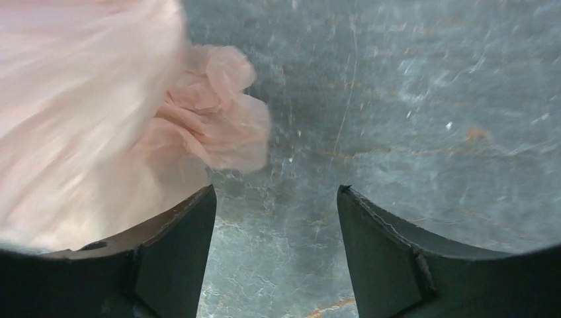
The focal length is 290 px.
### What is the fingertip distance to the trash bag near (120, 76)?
7.8 inches

